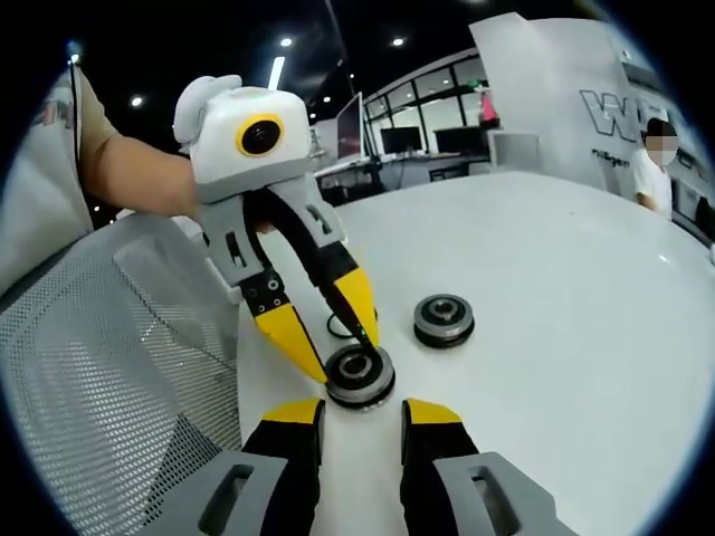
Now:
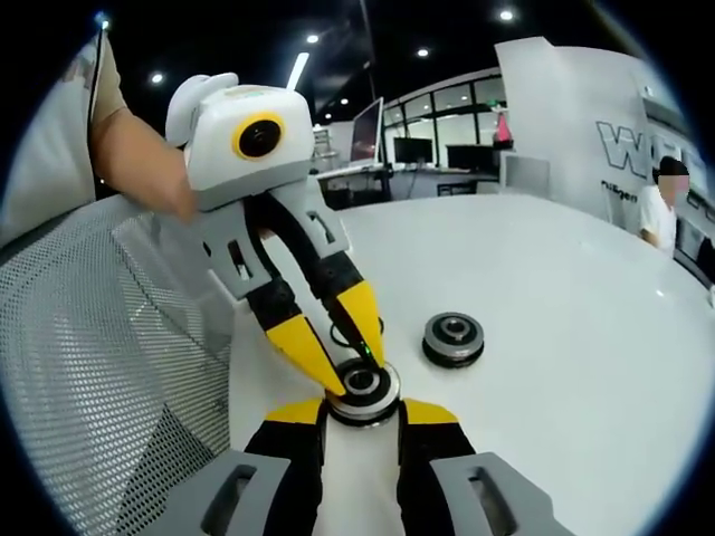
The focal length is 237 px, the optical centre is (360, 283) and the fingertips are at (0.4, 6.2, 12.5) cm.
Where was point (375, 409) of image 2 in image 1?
[370, 391]
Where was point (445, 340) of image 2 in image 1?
[434, 321]
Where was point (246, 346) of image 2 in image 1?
[251, 347]
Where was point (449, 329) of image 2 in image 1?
[437, 311]
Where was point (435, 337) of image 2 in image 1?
[424, 320]
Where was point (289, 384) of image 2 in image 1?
[292, 379]
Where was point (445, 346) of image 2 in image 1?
[434, 327]
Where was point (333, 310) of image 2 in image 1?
[330, 297]
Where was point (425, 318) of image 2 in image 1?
[414, 303]
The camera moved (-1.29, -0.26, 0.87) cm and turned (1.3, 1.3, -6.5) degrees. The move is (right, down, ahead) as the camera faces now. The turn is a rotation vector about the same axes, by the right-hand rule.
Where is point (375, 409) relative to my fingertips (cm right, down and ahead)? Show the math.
In image 1: (370, 391)
Lens distortion: too large to triangulate
Depth: about 10.7 cm
Right of the camera: about 0.8 cm
Down from the camera: about 6.4 cm
From the fingertips = (right, down, depth) - fingertips = (0.8, 6.4, 10.7) - (0.4, 6.2, 12.5) = (0.4, 0.2, -1.8) cm
Is that point where the fingertips would close? yes
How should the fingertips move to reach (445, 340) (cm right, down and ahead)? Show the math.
In image 1: (434, 321)
Lens distortion: too large to triangulate
Depth: about 14.3 cm
Right of the camera: about 5.5 cm
Down from the camera: about 3.7 cm
From the fingertips = (right, down, depth) - fingertips = (5.5, 3.7, 14.3) - (0.4, 6.2, 12.5) = (5.1, -2.5, 1.8) cm
Is that point where the fingertips would close? no
